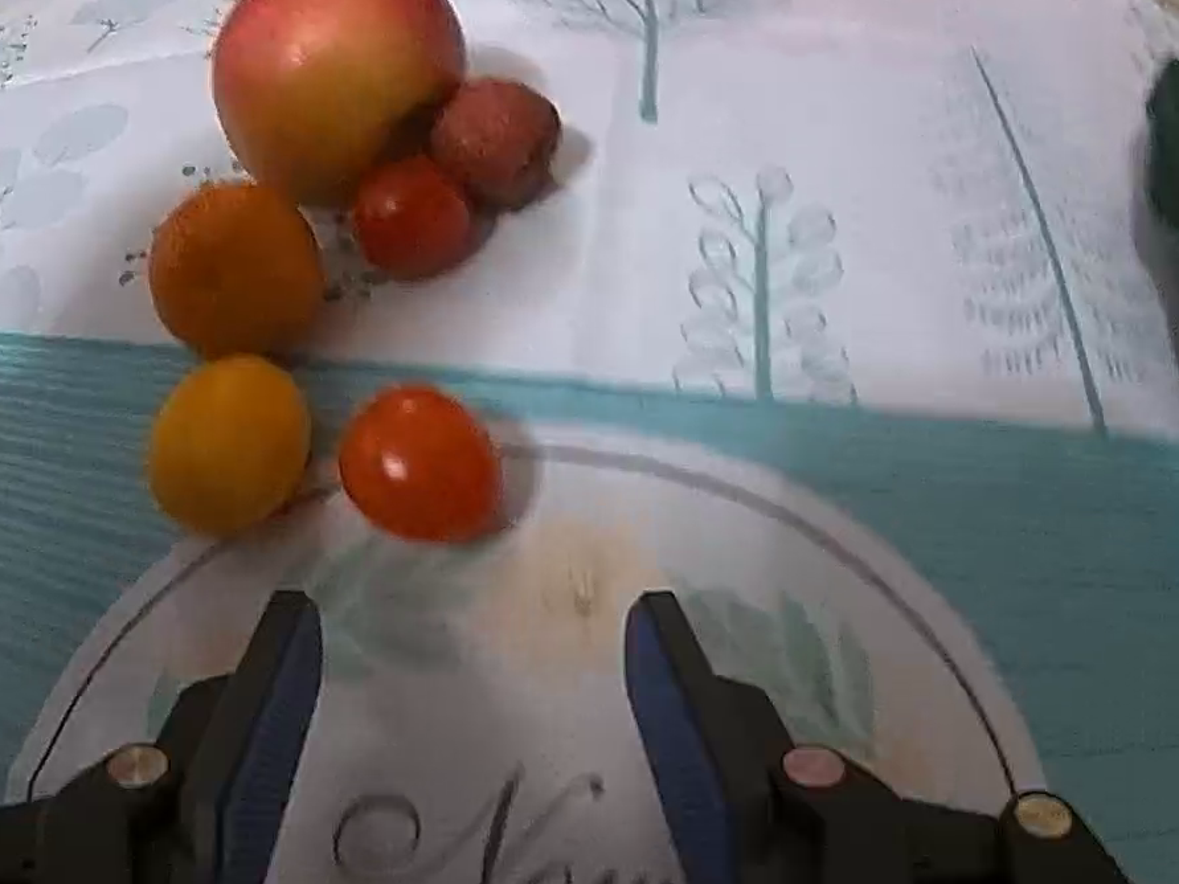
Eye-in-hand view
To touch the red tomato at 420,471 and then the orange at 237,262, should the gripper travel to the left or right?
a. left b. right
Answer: a
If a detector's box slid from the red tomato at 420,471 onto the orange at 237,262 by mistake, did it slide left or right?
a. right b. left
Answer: b
